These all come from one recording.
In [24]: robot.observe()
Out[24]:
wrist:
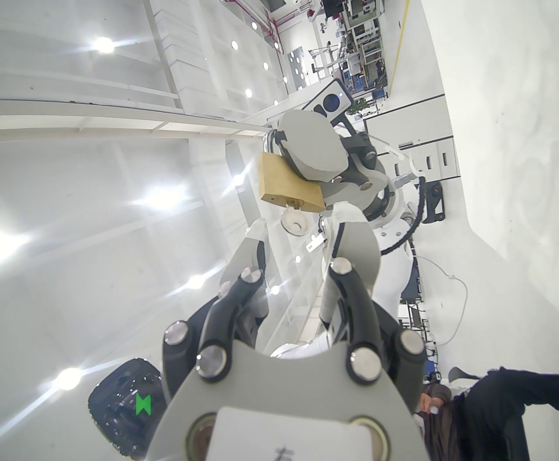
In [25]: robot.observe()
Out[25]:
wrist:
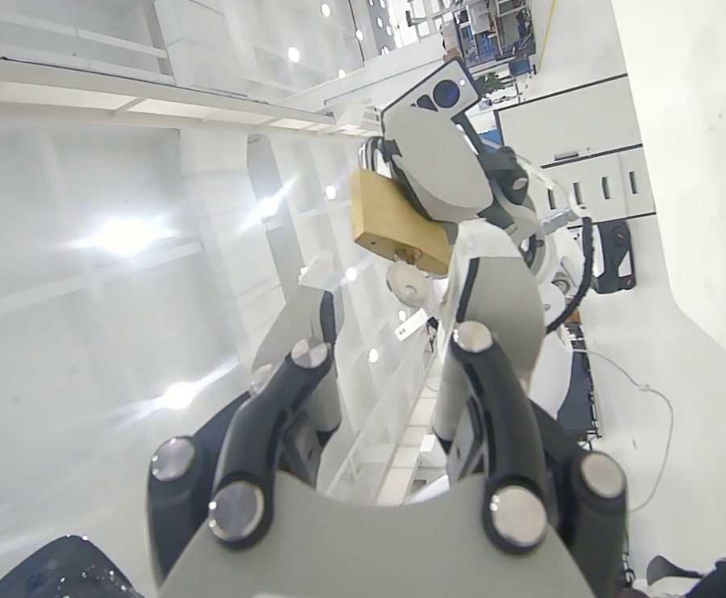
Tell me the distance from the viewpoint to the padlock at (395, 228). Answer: Estimated at 0.7 feet.
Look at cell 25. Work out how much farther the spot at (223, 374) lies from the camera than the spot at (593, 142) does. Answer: The spot at (223, 374) is farther by 8.2 feet.
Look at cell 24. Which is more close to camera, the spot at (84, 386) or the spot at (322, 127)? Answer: That would be the spot at (322, 127).
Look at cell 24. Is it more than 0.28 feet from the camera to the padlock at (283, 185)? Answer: yes
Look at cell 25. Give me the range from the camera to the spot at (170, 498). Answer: The spot at (170, 498) sits about 0.3 feet away.
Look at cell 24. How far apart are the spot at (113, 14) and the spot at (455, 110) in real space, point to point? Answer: ~17.6 feet
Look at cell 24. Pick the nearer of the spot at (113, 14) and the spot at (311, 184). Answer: Looks like the spot at (311, 184).
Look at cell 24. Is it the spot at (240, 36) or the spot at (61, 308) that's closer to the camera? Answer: The spot at (61, 308), it seems.
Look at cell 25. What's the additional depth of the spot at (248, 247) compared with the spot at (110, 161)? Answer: 3.4 feet more distance.
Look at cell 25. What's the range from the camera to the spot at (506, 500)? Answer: Depth: 0.2 feet.
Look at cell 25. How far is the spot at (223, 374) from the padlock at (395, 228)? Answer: 15.1 feet or so.
